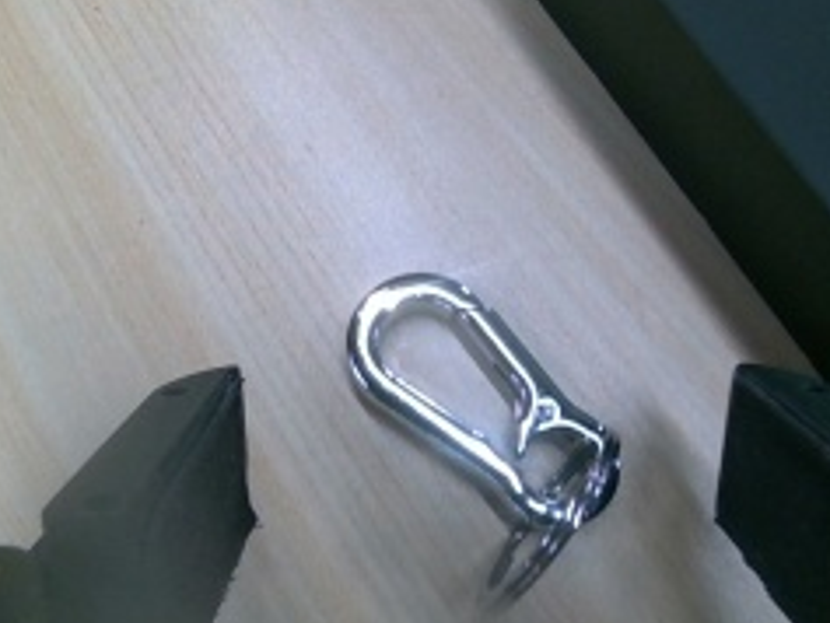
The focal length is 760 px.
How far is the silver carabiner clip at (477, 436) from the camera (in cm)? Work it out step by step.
Actual size ~ 4.9 cm
Edge pixels: (357, 312), (571, 533)
Apparent size = sqrt((571 - 357)**2 + (533 - 312)**2) = 308 px
Depth = focal length * actual size / apparent size = 760 * 4.9 / 308 = 12.1 cm
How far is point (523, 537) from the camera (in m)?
0.118
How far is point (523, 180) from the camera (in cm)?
13.1
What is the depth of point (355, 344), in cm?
12.4
